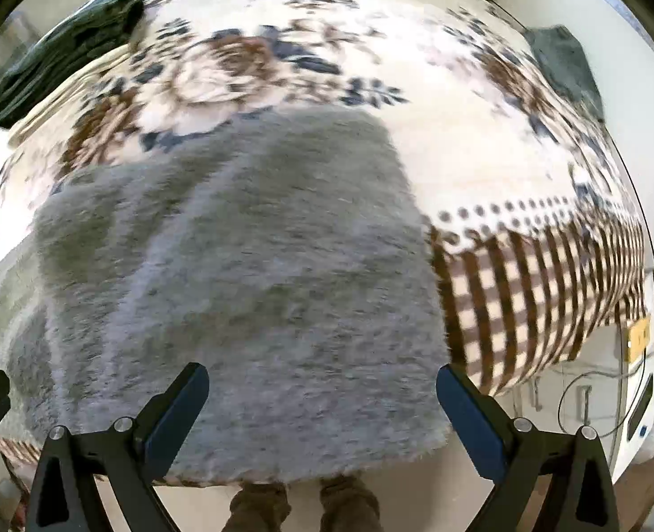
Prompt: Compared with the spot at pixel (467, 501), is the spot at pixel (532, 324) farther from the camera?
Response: no

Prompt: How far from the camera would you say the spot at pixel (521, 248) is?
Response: 23.8 cm

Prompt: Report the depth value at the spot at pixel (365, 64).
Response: 26.1 cm

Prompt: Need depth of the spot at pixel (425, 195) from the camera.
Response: 23.9 cm

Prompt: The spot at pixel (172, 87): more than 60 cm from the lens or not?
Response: no

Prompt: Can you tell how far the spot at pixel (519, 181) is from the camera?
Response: 25.4 cm

